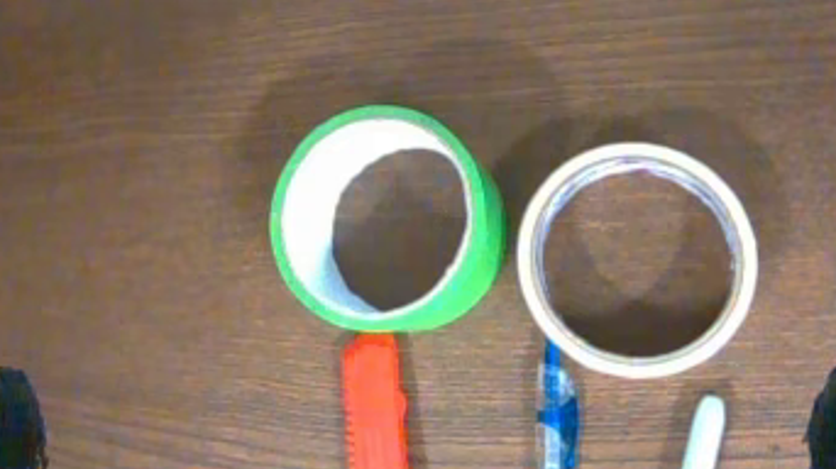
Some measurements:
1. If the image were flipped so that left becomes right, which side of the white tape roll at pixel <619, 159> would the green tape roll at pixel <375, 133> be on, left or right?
right
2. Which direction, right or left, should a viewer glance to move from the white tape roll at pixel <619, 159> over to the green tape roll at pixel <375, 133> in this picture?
left
